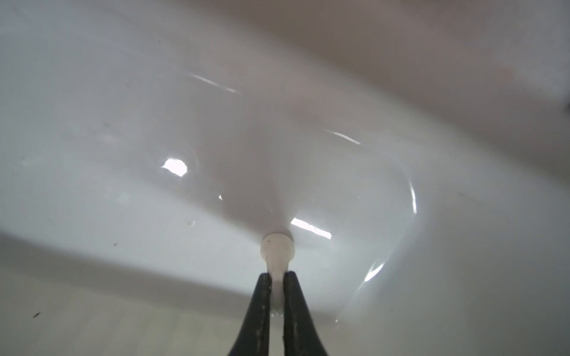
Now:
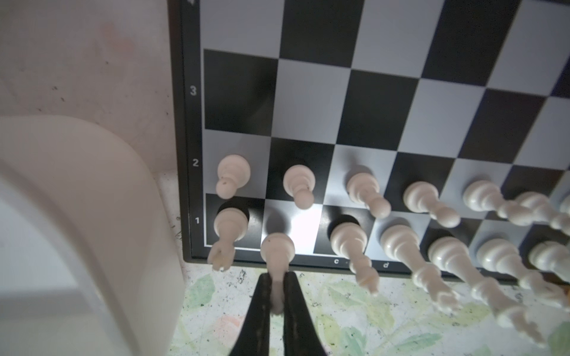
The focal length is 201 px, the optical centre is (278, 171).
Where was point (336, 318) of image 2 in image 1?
out of view
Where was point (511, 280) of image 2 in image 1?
out of view
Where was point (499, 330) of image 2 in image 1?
out of view
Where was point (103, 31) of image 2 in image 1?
[499, 75]
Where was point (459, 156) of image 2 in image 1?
out of view
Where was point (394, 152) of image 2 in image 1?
out of view
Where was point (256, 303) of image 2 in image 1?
on the gripper
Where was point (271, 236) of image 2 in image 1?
moved
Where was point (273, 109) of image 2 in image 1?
out of view
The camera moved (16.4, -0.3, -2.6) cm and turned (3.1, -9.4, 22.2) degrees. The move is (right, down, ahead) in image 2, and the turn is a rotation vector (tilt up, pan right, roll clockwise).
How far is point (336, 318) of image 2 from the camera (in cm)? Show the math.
Same point in image 1: out of view, so can't triangulate
Estimated depth ≈ 16.6 cm
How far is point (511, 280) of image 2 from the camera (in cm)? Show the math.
Same point in image 1: out of view, so can't triangulate
Estimated depth ≈ 13.4 cm
